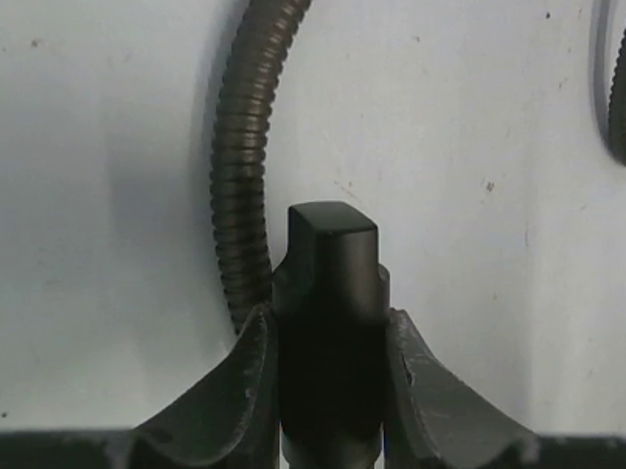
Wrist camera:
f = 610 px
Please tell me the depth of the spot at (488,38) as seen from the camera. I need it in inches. 8.2 inches.
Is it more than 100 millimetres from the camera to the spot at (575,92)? Yes.
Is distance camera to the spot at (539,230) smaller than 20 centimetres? No.
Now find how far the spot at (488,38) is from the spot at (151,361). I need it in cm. 15.3 centimetres.
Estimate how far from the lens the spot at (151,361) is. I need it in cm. 15.5 centimetres.
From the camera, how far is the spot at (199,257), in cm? 15.8 centimetres.
